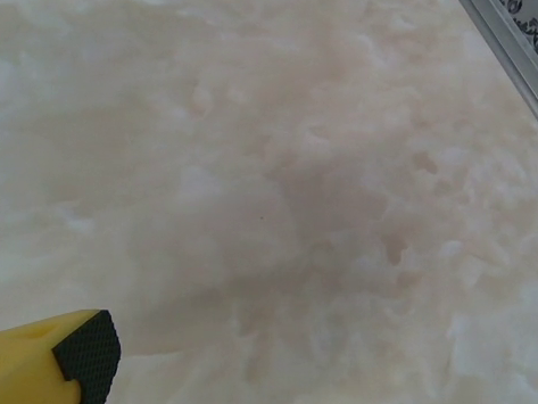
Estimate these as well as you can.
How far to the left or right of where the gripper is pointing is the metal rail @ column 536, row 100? Right 12.3 cm.
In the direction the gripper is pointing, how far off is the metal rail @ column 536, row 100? 18.7 cm.
